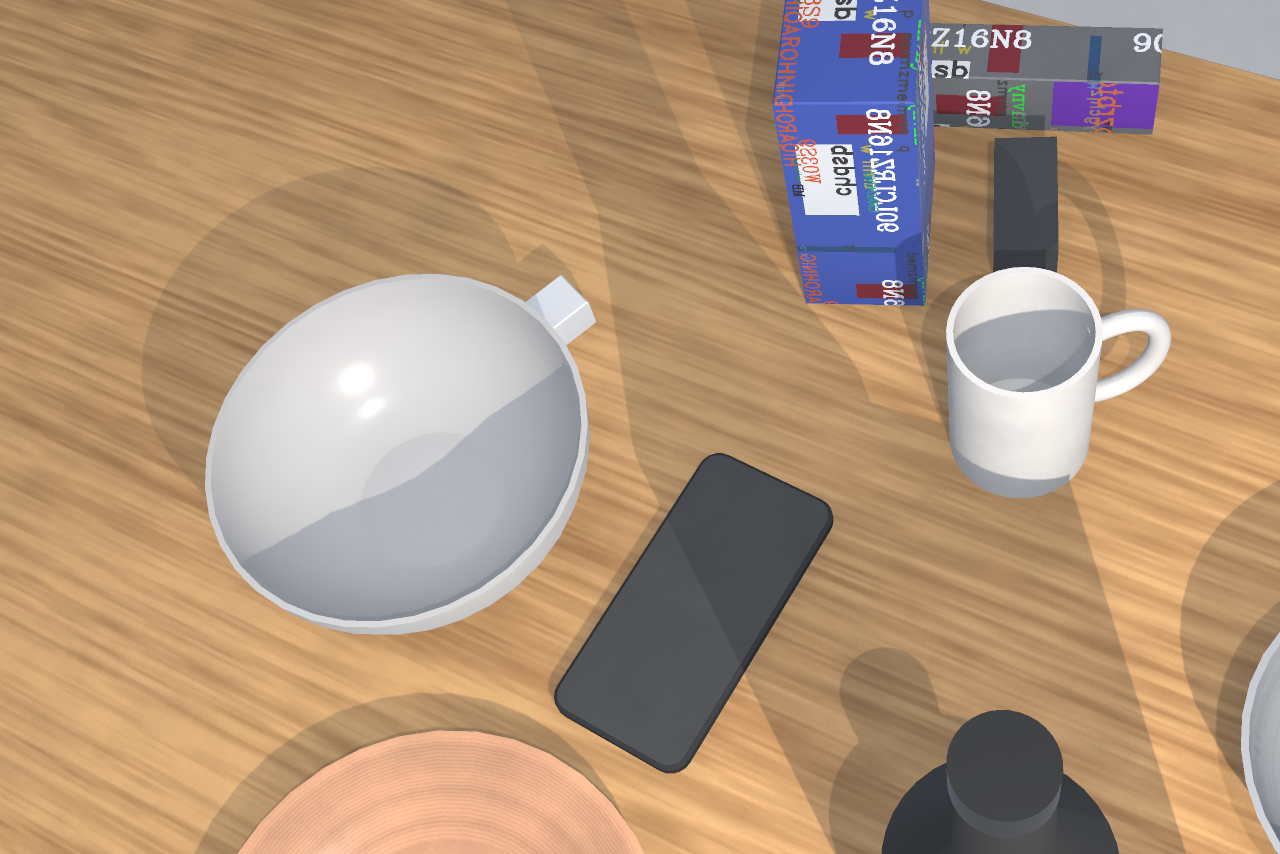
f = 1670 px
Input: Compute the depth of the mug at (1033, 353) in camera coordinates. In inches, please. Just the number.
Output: 31
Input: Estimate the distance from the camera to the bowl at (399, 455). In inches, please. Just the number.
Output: 34
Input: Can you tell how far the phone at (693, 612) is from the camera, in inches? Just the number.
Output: 31
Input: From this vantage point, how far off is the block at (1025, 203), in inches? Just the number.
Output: 33
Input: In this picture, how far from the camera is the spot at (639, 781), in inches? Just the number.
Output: 30
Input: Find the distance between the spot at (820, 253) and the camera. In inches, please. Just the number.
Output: 32
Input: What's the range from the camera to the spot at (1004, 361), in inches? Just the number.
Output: 32
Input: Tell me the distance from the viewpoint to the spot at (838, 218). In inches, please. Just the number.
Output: 31
